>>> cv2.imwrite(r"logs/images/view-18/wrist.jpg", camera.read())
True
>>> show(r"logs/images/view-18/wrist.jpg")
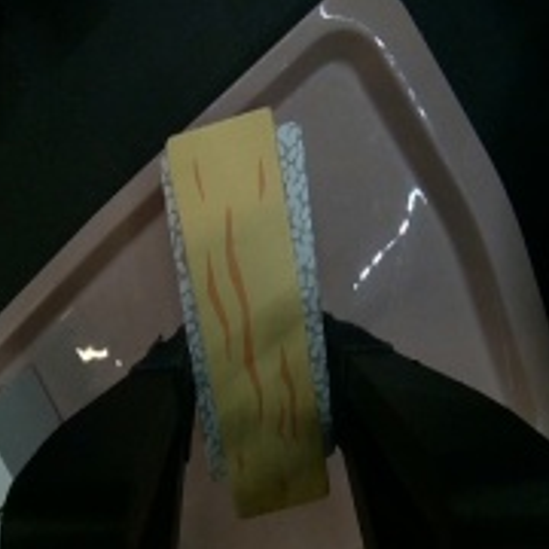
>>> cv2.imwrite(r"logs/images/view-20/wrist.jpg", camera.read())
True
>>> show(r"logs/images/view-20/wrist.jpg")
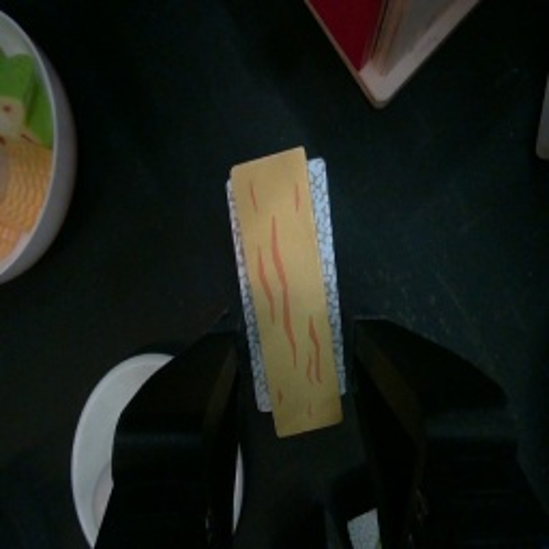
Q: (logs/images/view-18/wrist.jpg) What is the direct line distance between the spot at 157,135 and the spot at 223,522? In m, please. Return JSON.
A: {"estimate_m": 0.128}
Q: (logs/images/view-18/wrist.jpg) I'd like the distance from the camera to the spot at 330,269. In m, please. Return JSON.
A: {"estimate_m": 0.199}
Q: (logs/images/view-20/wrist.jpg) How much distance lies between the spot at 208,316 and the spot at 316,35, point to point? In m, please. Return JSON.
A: {"estimate_m": 0.174}
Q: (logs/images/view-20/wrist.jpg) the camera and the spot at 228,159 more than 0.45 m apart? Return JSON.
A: {"estimate": false}
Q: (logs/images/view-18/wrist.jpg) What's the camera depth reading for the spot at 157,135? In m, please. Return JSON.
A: {"estimate_m": 0.184}
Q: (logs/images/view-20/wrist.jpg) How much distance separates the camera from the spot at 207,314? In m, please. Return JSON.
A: {"estimate_m": 0.246}
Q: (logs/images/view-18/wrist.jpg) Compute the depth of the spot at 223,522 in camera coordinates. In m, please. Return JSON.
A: {"estimate_m": 0.209}
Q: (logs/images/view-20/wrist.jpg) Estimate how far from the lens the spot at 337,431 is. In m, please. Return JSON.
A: {"estimate_m": 0.237}
